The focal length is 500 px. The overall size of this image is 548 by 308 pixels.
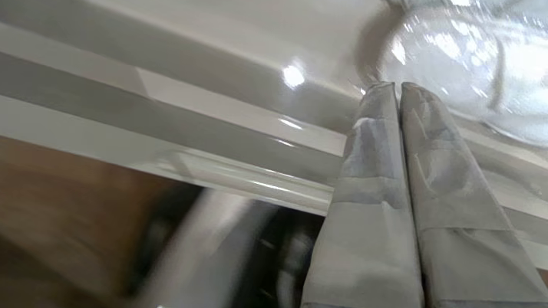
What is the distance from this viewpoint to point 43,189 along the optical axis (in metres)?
0.90

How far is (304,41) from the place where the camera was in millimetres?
455

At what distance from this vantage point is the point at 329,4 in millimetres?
445

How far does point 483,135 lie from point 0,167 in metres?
0.76

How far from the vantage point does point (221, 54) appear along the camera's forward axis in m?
0.45

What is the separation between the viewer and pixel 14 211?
35.66 inches

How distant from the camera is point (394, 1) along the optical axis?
447mm

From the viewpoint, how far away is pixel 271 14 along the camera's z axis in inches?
17.43

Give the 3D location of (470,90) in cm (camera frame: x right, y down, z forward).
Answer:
(18.5, -6.0, 44.7)

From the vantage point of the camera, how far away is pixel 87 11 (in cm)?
41.5

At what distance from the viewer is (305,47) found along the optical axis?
17.98 inches

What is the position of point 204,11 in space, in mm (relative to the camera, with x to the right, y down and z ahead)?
(-58, -122, 434)

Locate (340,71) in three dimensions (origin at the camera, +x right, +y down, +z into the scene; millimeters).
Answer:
(64, -78, 467)

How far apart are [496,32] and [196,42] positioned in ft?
0.88
